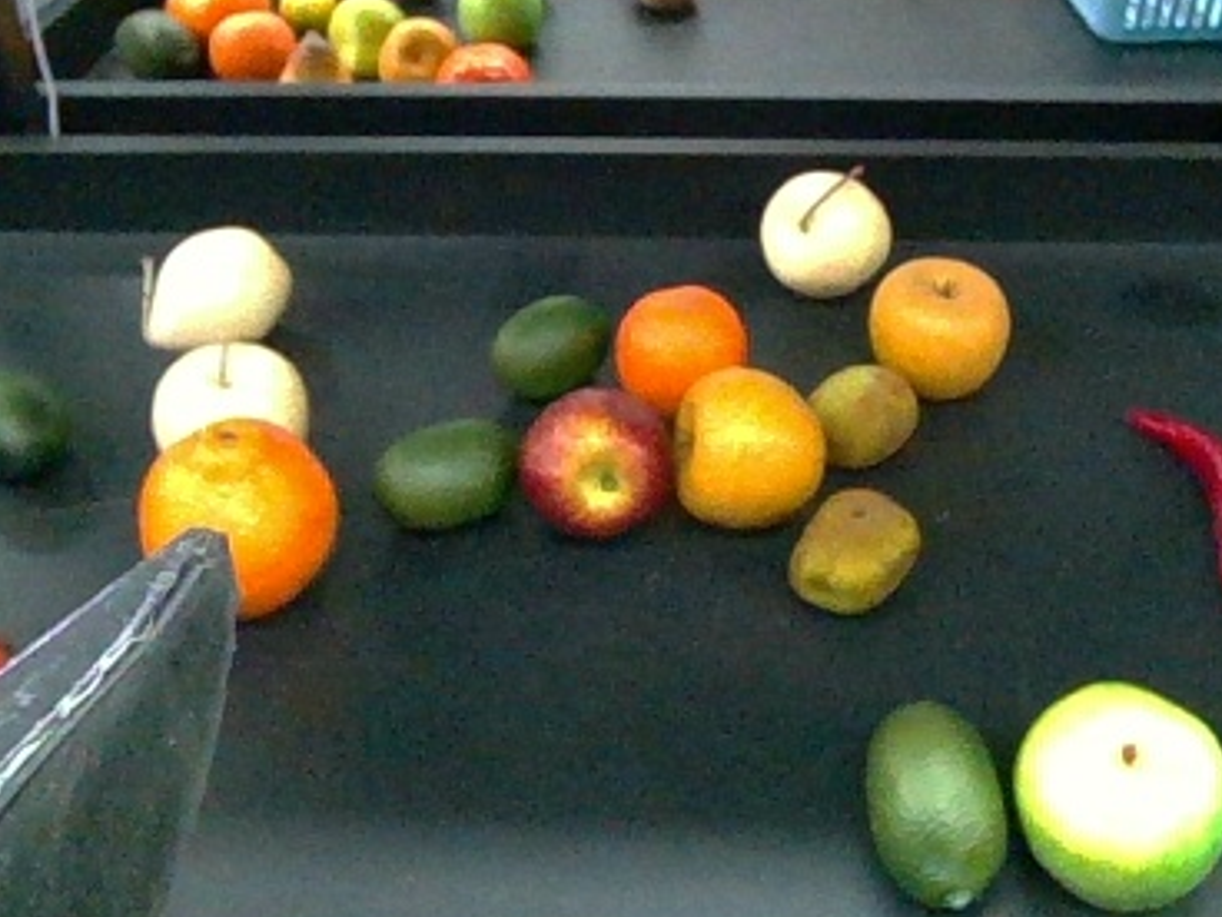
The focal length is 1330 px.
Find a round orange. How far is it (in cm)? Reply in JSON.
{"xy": [679, 343], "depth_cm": 78.1}
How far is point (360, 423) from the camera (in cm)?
81.3
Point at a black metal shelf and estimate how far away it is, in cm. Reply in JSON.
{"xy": [622, 805], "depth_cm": 57.5}
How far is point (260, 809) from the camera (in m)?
0.574
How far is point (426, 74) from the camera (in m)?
1.215
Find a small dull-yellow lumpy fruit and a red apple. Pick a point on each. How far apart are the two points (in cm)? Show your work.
Small dull-yellow lumpy fruit: pixel (851, 549), depth: about 66.0 cm
Red apple: pixel (592, 456), depth: about 69.4 cm
Difference in the image plane: about 13.8 cm
Depth difference = 69.4 - 66.0 = 3.4 cm
Total distance = sqrt(difference in the image plane^2 + depth difference^2) = sqrt(13.8^2 + 3.4^2) = 14.2 cm
